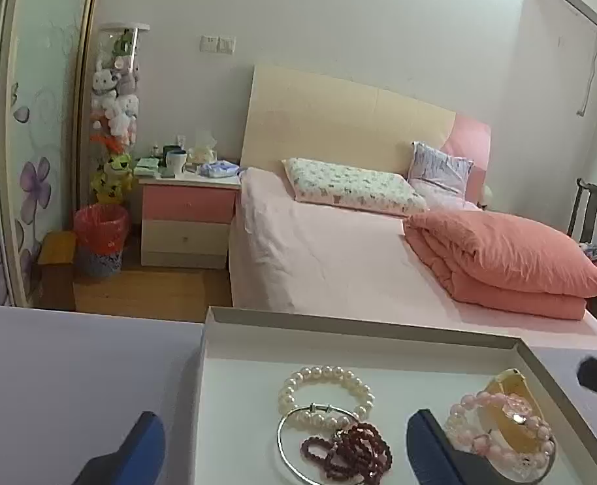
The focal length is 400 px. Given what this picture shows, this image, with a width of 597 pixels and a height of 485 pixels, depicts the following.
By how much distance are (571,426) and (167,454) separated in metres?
0.338

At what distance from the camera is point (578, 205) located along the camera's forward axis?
2183mm

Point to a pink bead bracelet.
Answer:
(490, 423)

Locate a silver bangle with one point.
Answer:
(289, 458)

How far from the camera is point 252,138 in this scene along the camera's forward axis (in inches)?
79.08

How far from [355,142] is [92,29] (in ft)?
4.972

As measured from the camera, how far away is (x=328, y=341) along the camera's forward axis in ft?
1.108

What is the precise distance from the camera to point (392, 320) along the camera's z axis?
1016mm

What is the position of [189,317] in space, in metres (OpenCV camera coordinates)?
(-0.441, 0.296, 1.555)

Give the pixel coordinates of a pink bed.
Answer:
[354, 257]

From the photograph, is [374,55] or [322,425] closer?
[322,425]

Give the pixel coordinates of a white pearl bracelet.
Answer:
(326,397)

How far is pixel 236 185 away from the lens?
1.813 m

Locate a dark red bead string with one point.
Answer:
(351, 455)

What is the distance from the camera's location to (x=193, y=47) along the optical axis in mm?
1827

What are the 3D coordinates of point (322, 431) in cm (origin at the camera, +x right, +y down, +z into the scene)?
(1.8, 12.9, 25.4)

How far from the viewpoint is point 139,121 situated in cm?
190.8

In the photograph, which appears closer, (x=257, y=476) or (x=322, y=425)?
(x=257, y=476)

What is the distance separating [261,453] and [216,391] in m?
0.063

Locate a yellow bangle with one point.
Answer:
(518, 407)

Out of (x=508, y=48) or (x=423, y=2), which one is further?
(x=508, y=48)

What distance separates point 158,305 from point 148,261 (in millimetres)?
355

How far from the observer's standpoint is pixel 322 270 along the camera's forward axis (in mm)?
1194
